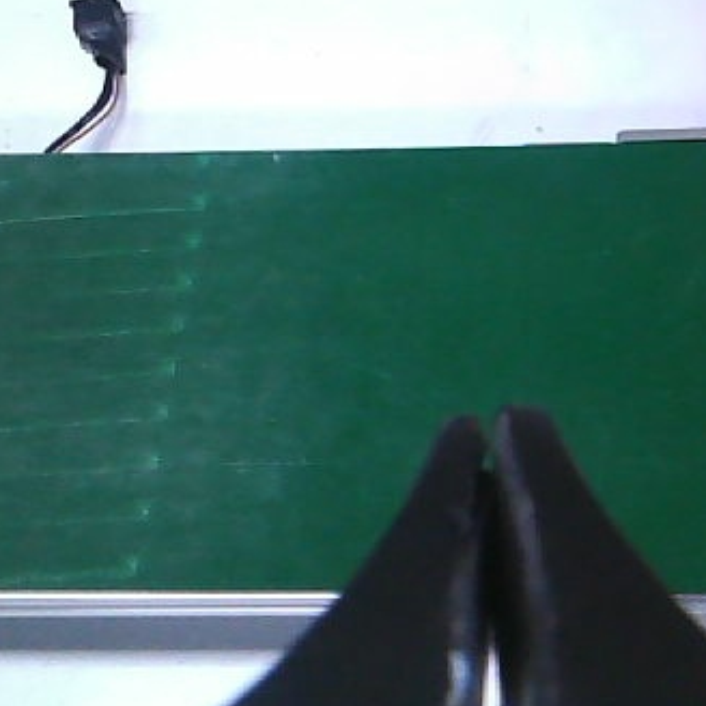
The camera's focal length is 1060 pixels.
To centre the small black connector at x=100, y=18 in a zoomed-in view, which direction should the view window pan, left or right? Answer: left
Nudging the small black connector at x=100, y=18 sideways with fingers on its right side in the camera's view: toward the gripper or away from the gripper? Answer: away from the gripper
